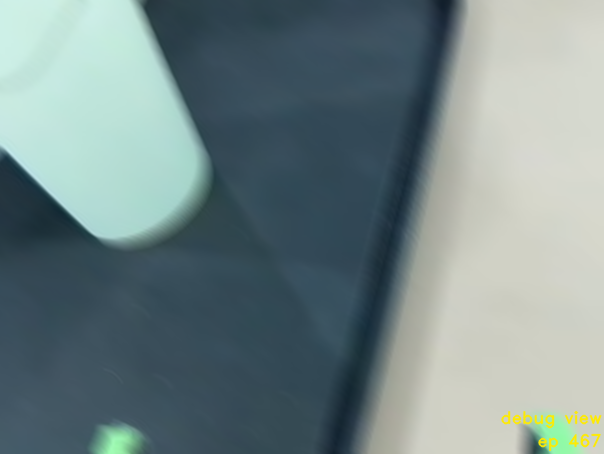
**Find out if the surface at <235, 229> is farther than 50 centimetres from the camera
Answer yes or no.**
No.

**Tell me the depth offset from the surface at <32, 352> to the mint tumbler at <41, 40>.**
Around -7.1 centimetres.

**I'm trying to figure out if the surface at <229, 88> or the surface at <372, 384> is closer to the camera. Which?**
The surface at <372, 384>.

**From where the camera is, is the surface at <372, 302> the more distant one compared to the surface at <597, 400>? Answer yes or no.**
Yes.

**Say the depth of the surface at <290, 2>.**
Around 35.7 centimetres.

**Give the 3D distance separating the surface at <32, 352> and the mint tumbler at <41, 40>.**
Around 13.5 centimetres.

